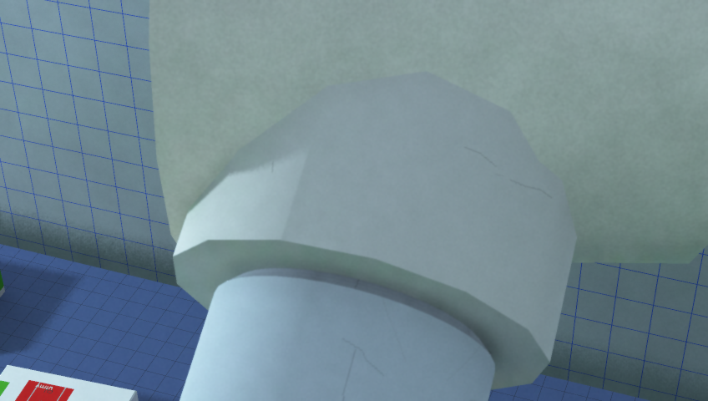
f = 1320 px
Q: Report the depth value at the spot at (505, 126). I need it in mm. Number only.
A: 246
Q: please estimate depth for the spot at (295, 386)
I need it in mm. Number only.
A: 233
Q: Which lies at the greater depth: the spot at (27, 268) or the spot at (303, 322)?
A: spot at (27, 268)
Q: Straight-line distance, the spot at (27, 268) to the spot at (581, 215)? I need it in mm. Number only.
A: 748
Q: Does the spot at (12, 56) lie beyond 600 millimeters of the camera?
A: yes
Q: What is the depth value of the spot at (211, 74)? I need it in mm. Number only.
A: 247
